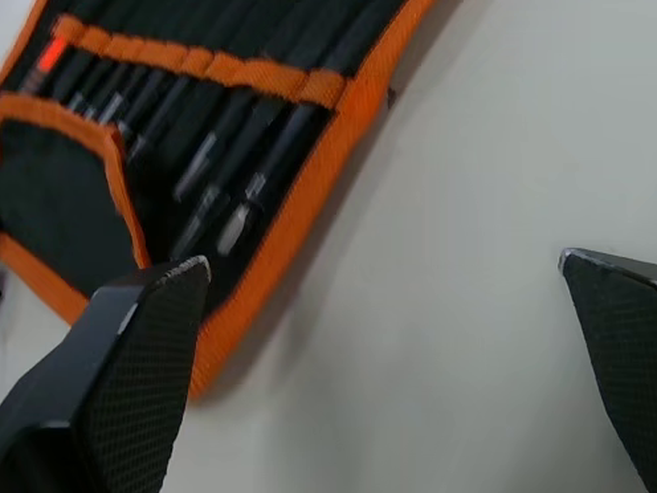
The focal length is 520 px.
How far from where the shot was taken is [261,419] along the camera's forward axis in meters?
0.122

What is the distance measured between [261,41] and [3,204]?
0.127m

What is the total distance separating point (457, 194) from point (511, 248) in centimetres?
1.9

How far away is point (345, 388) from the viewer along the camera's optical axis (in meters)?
0.115

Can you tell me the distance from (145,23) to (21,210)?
90 mm

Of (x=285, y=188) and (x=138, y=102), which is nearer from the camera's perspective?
(x=285, y=188)

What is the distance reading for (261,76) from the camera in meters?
0.158

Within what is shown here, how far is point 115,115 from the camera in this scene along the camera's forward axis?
19.5 centimetres

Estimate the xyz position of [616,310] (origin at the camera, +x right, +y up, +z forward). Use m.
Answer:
(0.046, -0.010, 0.082)

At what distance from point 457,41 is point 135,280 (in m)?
0.100

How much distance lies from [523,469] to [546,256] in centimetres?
4.0

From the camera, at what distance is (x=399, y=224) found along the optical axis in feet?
0.407

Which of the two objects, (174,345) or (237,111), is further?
(237,111)

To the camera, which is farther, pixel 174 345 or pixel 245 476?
pixel 245 476

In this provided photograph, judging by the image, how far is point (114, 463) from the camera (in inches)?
2.43

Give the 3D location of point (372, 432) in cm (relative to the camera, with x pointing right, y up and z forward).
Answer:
(0.9, -3.8, 10.8)

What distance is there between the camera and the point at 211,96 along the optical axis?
0.170 meters

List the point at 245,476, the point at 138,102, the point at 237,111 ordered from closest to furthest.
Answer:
1. the point at 245,476
2. the point at 237,111
3. the point at 138,102

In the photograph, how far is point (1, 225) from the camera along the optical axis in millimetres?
205

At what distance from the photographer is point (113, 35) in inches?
8.67

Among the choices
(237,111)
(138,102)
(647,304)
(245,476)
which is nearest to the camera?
(647,304)

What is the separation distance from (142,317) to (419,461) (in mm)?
61

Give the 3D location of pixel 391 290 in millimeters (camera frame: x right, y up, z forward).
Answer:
(14, -10, 119)
